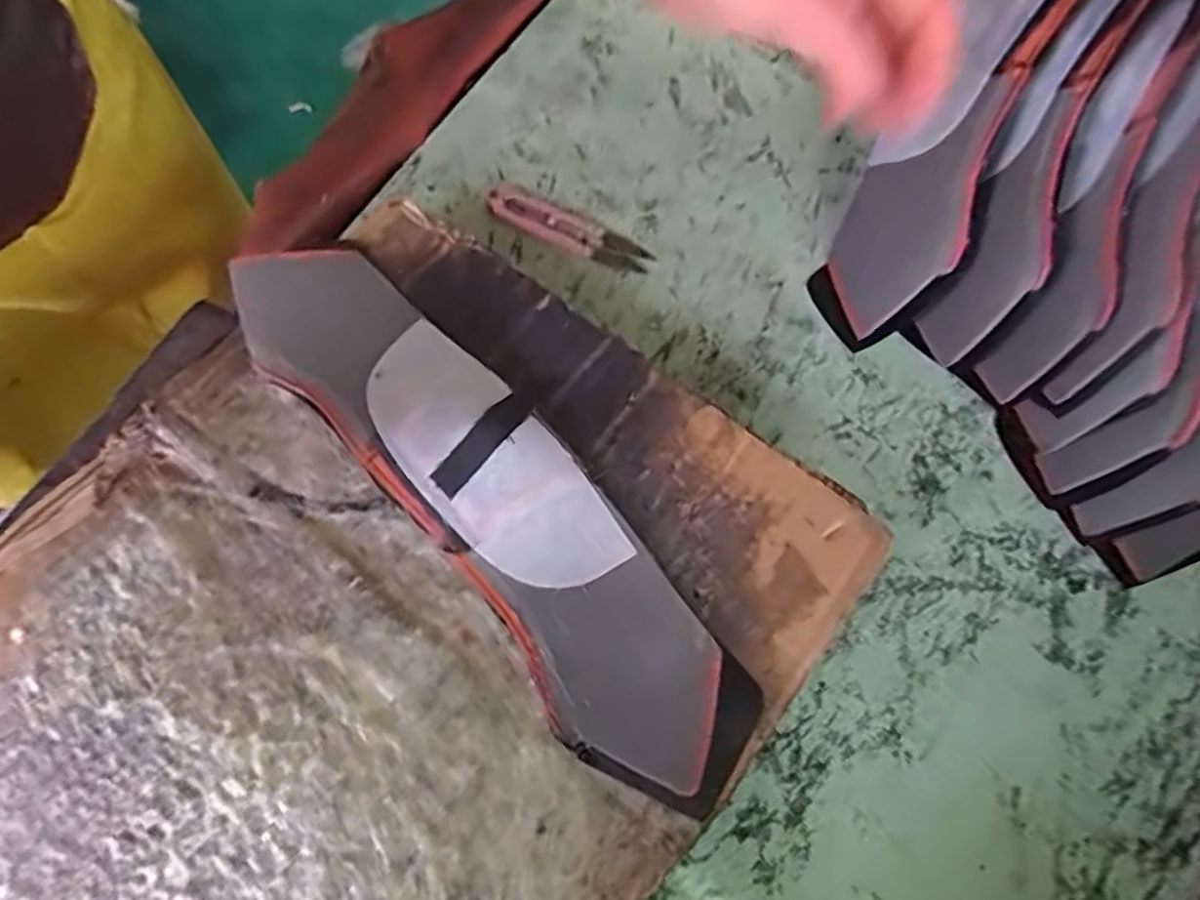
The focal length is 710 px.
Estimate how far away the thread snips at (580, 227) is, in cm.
41.0
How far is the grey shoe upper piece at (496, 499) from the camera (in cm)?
31.1
